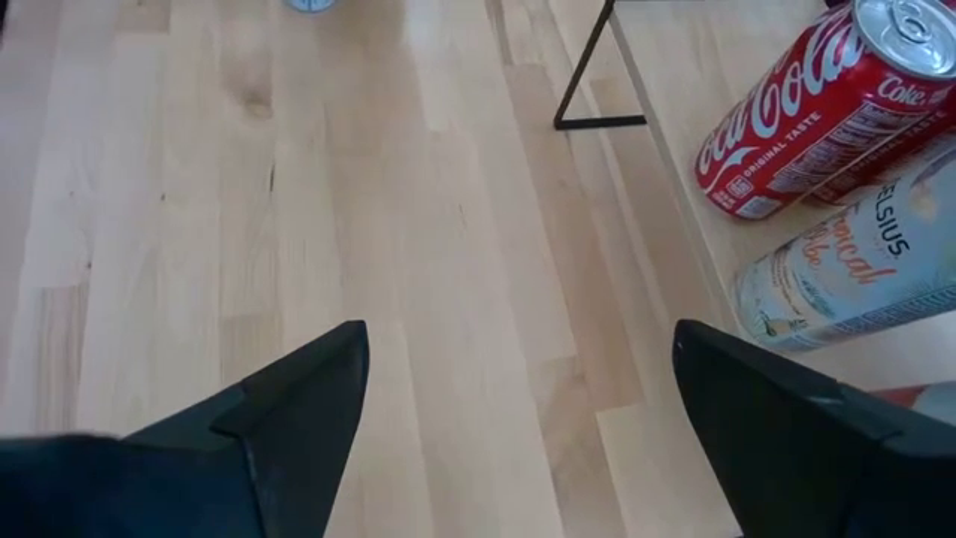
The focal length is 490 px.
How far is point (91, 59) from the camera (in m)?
0.45
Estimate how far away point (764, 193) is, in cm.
27.5
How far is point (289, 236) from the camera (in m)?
0.41
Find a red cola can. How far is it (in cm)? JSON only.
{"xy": [814, 112], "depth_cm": 22.4}
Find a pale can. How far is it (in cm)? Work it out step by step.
Pixel: (852, 269)
Opposite edges: (837, 210), (910, 321)
Size in the image = √((910 - 837)² + (321 - 210)²) = 133 px
Actual size ≈ 5.5 cm
Depth = focal length · actual size / size in the image = 490 · 5.5 / 133 = 20.3 cm
